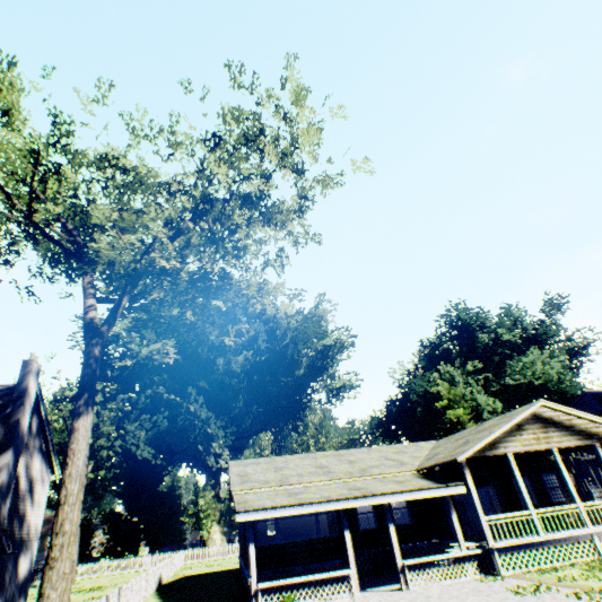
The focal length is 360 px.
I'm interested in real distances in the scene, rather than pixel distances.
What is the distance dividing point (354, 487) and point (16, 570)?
59.8 ft

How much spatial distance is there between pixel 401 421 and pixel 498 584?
4423cm

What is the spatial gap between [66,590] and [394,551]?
12.5m

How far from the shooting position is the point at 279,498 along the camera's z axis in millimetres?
16205

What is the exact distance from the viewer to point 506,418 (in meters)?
19.3

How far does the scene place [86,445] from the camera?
31.1 ft

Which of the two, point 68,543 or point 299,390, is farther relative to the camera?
point 299,390

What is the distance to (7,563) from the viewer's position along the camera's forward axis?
17239 mm

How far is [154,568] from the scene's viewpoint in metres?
21.7

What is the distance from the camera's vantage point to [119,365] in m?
40.0

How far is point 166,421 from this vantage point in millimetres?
39242

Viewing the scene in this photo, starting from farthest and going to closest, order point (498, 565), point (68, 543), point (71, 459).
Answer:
point (498, 565)
point (71, 459)
point (68, 543)

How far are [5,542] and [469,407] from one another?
1913 inches

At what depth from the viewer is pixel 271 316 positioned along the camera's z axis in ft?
162

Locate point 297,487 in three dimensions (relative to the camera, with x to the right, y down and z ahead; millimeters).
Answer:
(-232, 9810, 18804)

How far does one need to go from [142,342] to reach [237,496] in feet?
36.1

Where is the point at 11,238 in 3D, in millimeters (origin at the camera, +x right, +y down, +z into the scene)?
(-12330, -2603, 14761)

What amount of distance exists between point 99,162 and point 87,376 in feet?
26.8

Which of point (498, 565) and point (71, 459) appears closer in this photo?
point (71, 459)

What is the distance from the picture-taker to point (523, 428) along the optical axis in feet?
61.4

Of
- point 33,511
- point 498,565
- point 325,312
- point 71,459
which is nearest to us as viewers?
point 71,459

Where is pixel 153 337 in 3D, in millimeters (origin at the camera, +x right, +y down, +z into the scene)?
(-17593, 4388, 41764)

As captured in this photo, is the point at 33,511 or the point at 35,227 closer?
the point at 35,227
